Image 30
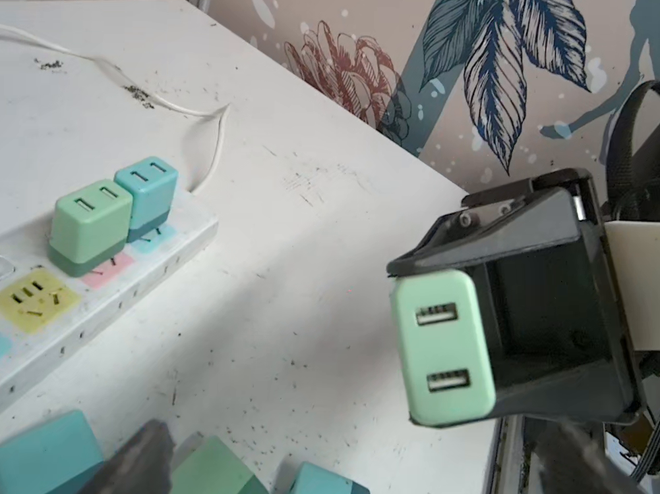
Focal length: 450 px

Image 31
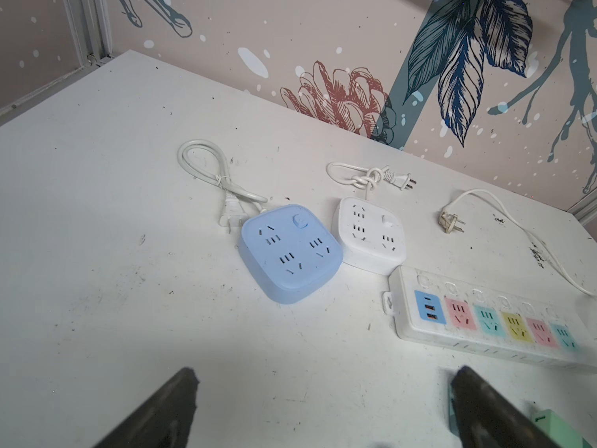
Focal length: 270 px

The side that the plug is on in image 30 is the right.
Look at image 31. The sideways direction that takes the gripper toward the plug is right.
